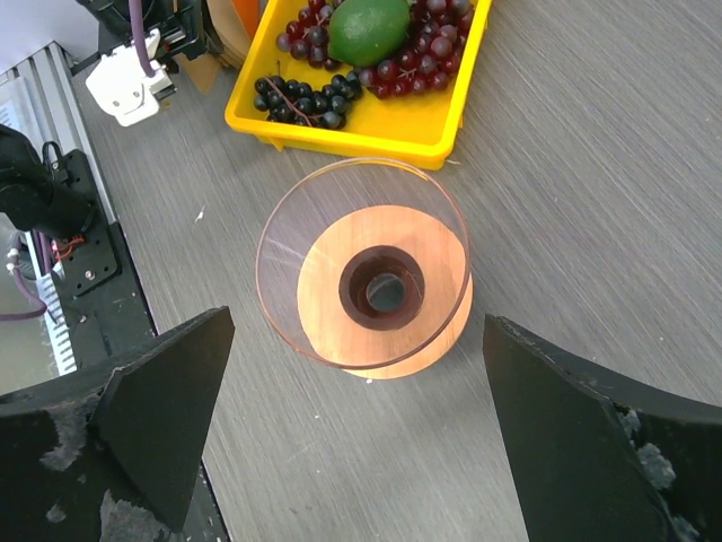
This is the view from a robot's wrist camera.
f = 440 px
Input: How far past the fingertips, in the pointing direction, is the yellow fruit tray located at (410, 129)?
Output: Around 34.1 centimeters to go.
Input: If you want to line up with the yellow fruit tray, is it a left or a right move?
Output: Right, I think.
